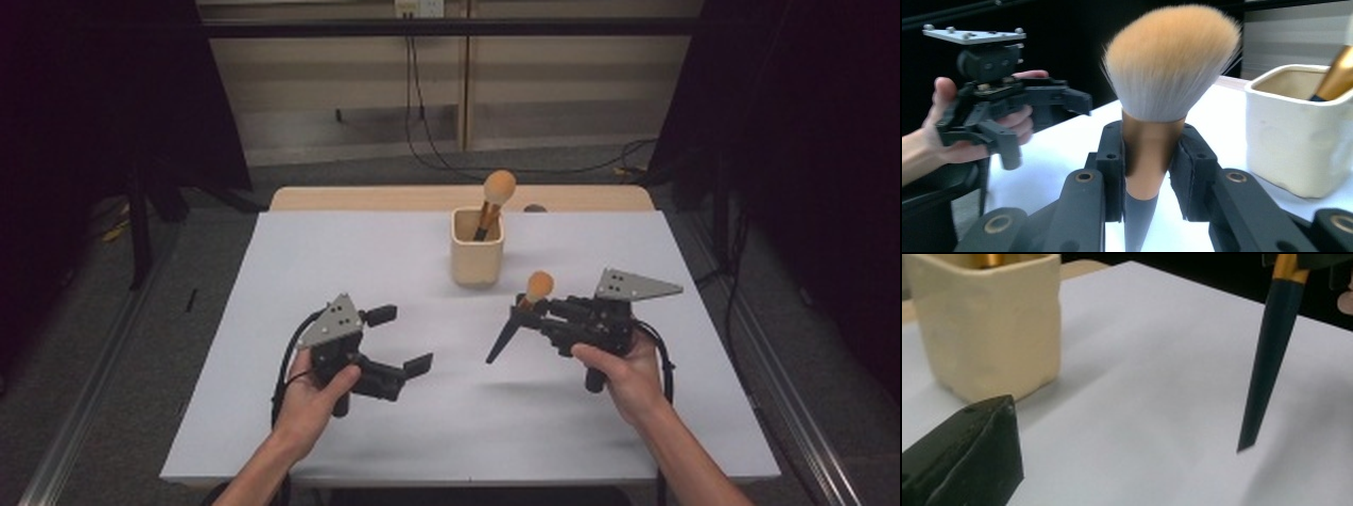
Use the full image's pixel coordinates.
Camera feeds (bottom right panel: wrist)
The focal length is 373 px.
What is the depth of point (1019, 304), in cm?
24.8
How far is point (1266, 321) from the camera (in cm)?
19.2
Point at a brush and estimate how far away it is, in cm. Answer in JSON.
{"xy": [1276, 325], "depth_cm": 18.9}
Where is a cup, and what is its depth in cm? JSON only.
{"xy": [986, 314], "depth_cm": 23.4}
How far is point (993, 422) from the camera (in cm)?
7.9
